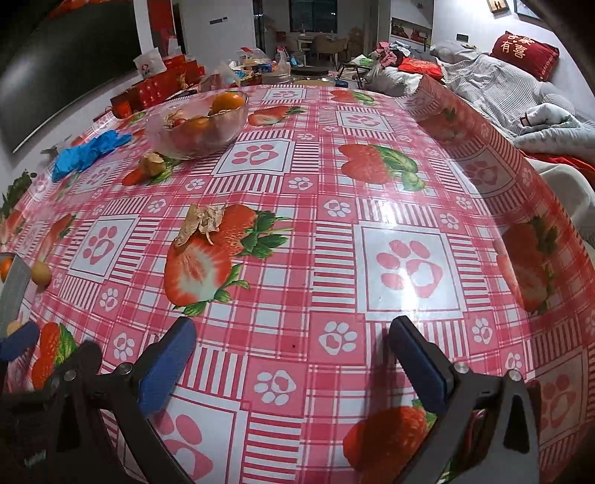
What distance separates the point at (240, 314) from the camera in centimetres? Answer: 12.0
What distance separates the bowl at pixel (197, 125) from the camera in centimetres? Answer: 18.9
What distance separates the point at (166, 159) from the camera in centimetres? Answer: 23.1
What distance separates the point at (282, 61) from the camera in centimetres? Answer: 53.3
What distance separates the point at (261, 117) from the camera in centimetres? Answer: 28.3
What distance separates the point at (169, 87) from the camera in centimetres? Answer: 157.0
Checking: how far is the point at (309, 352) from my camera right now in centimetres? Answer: 10.7
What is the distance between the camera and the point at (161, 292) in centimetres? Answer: 12.8
